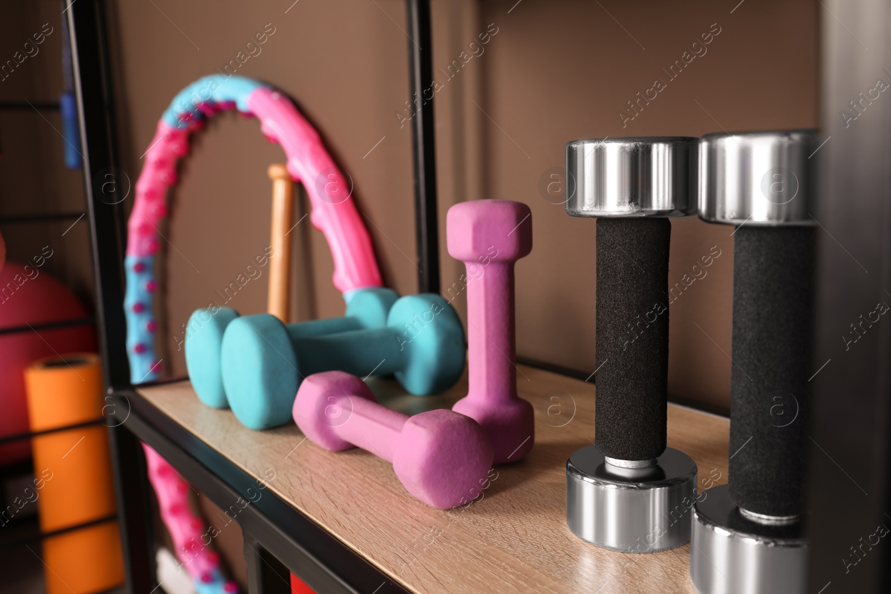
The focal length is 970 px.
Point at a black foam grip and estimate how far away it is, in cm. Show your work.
Position in the image: (772, 367)
Opposite edges: (766, 514), (774, 228)
Span in the image = sqrt((774 - 766)^2 + (514 - 228)^2) = 286 px
True span ≈ 12.6 cm
Depth = focal length * true span / span in the image = 970 * 12.6 / 286 = 42.7 cm
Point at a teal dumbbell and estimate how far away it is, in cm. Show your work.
Position in the image: (356, 353)
Opposite edges: (224, 376), (463, 337)
Span in the image = sqrt((463 - 224)^2 + (376 - 337)^2) = 242 px
True span ≈ 16.7 cm
Depth = focal length * true span / span in the image = 970 * 16.7 / 242 = 66.9 cm
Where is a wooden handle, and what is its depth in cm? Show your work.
Position in the image: (280, 241)
Opposite edges: (279, 318), (283, 165)
Span in the image = sqrt((283 - 279)^2 + (318 - 165)^2) = 153 px
True span ≈ 15.8 cm
Depth = focal length * true span / span in the image = 970 * 15.8 / 153 = 100.2 cm
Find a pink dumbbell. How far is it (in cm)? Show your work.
Position in the image: (494, 318)
Opposite edges: (485, 200), (503, 460)
Span in the image = sqrt((503 - 485)^2 + (460 - 200)^2) = 261 px
True span ≈ 15.2 cm
Depth = focal length * true span / span in the image = 970 * 15.2 / 261 = 56.5 cm
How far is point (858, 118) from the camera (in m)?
0.346
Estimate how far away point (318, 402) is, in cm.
59.3
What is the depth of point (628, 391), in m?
0.479
